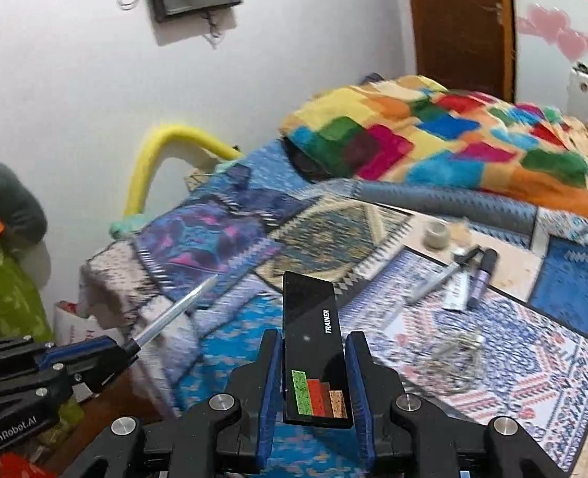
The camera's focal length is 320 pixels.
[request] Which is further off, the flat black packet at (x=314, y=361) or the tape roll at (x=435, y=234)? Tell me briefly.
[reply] The tape roll.
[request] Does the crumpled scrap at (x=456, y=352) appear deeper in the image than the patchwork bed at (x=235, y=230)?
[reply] no
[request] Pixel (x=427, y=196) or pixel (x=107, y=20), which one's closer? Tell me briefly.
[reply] Looks like pixel (x=427, y=196).
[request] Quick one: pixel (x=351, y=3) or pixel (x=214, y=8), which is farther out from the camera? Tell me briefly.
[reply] Pixel (x=351, y=3) is more distant.
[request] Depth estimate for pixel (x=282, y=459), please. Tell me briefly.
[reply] Looks like 29.7 cm.
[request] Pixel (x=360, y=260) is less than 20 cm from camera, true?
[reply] no
